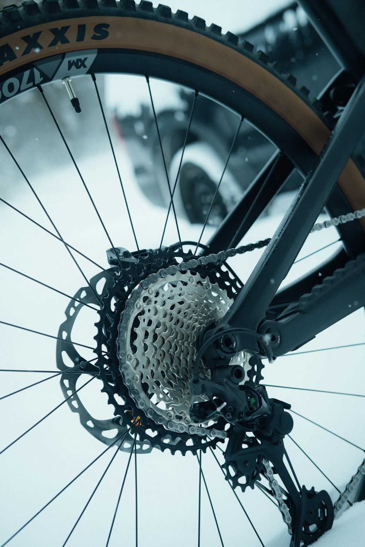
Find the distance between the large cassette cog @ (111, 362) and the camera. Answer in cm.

About 77.8 cm

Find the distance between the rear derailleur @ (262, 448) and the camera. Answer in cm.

About 79.6 cm

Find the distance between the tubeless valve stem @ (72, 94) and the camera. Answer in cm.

About 78.4 cm

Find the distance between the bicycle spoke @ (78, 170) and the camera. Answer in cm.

About 84.0 cm

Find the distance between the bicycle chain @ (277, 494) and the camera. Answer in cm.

About 81.4 cm

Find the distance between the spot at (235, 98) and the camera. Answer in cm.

About 85.9 cm

